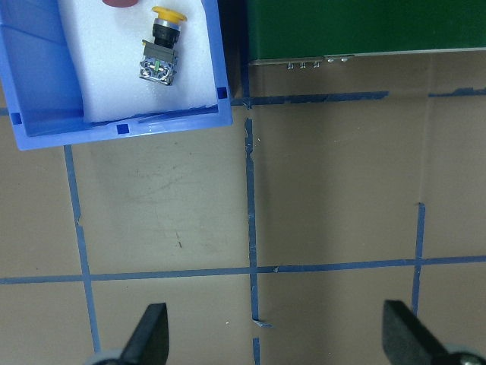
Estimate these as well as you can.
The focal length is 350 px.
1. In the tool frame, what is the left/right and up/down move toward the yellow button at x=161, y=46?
left 107 millimetres / up 182 millimetres
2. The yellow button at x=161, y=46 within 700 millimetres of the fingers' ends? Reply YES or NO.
YES
